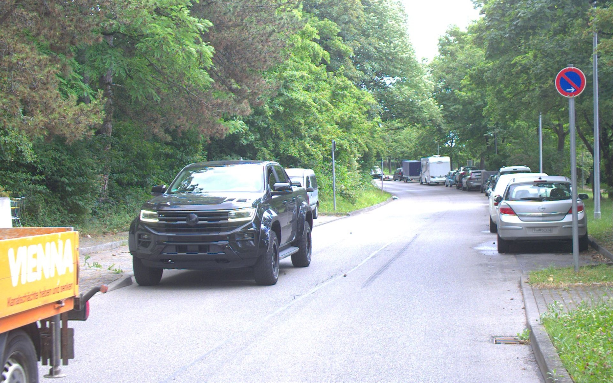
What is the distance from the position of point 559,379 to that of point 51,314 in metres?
3.59

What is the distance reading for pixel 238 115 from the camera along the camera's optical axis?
3866 cm

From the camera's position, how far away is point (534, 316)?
38.4ft

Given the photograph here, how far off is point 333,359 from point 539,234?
11866 millimetres

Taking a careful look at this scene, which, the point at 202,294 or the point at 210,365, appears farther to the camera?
the point at 202,294

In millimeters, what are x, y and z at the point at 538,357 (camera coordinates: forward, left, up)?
(9156, -1962, -1414)

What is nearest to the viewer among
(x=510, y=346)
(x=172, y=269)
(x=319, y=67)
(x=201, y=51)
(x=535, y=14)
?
(x=510, y=346)

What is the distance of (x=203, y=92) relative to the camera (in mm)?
33872

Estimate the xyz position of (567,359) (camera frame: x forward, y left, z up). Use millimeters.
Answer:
(8381, -2015, -1309)

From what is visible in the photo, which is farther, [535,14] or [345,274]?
[535,14]

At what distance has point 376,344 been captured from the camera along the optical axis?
10.0 metres

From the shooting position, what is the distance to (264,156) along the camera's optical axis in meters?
44.7

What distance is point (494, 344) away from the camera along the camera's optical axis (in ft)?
32.9

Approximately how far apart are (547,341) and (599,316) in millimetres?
1218

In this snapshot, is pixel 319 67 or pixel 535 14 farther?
pixel 319 67

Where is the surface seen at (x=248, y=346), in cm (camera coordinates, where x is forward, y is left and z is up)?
(1005, 52, -145)

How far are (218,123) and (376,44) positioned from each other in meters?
44.8

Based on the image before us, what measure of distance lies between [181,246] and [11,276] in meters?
9.53

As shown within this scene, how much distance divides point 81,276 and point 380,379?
2636 millimetres

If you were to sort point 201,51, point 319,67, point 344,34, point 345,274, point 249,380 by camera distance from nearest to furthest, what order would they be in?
point 249,380 < point 345,274 < point 201,51 < point 319,67 < point 344,34

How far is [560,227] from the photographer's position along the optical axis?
2018cm

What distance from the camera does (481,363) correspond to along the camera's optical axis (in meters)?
9.04

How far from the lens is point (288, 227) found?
1615cm
